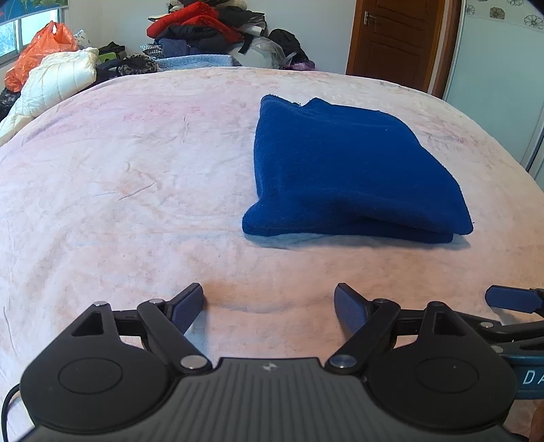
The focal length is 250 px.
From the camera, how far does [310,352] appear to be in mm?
139

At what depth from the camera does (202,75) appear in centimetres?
55.9

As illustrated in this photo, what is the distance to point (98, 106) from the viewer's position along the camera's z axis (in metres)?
0.419

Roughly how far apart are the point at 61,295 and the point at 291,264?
190mm

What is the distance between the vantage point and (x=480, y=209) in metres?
0.254

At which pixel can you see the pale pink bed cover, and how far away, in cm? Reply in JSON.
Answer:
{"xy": [135, 169], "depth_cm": 26.1}

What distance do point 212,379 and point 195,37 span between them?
1.865m

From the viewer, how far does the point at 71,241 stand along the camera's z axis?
0.604 ft

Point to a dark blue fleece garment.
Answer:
(350,169)

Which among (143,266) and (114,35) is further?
(114,35)

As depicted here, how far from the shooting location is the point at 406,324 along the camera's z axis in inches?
3.27

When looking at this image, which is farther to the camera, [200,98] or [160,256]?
[200,98]

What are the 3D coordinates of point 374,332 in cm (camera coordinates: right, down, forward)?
(3.4, 3.5, 7.2)

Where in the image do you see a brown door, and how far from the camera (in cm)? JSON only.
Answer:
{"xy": [397, 37], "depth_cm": 169.3}

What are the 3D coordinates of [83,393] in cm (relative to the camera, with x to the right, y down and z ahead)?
(-4.4, 4.0, 3.8)

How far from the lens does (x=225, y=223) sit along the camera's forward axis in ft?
0.689

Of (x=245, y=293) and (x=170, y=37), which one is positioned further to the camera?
(x=170, y=37)

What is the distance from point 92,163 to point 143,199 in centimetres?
13.3

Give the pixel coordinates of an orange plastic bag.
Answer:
(40, 51)

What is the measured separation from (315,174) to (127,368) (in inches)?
7.47

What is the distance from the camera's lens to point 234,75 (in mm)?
557

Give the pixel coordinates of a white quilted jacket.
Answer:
(57, 78)
